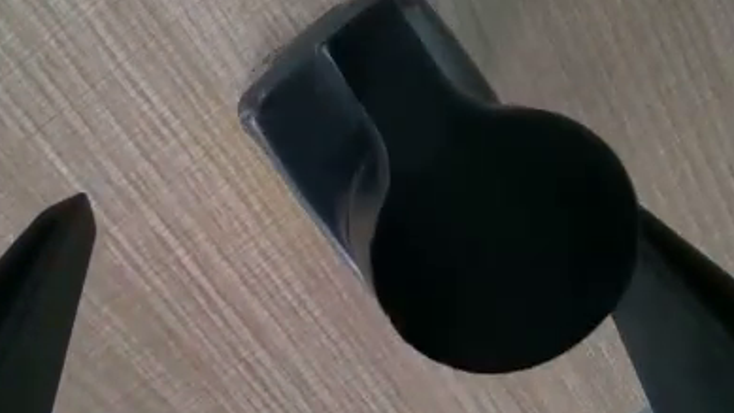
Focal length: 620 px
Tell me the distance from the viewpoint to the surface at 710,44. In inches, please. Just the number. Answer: 8.3
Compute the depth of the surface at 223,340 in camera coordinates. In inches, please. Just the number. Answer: 8.0
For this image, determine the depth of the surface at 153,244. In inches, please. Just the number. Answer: 7.5
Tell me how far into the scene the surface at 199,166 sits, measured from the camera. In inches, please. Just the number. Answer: 7.4
